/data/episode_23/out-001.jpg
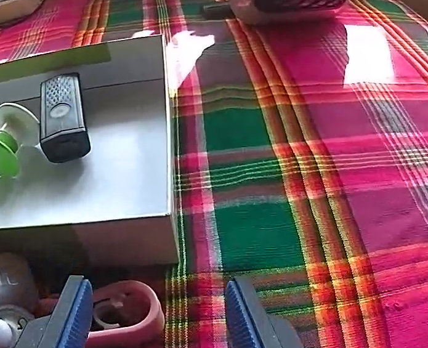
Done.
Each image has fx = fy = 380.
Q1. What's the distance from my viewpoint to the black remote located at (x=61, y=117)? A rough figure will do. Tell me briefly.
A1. Depth: 198 mm.

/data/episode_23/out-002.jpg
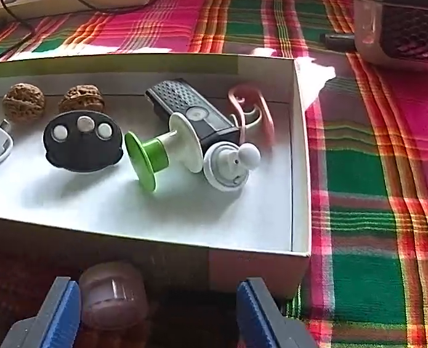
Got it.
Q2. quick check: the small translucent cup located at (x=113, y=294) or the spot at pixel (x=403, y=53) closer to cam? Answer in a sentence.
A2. The small translucent cup located at (x=113, y=294) is closer to the camera.

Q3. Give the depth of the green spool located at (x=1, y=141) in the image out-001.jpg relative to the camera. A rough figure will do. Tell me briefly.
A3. Its depth is about 186 mm.

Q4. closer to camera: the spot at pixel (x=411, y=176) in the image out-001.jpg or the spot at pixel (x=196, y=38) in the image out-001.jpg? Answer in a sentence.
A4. The spot at pixel (x=411, y=176) in the image out-001.jpg is closer to the camera.

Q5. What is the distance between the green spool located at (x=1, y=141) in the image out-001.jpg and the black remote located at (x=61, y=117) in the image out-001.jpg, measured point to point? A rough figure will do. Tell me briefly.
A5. I get 37 mm.

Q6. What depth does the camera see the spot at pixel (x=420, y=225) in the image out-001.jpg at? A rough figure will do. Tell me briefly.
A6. 170 mm.

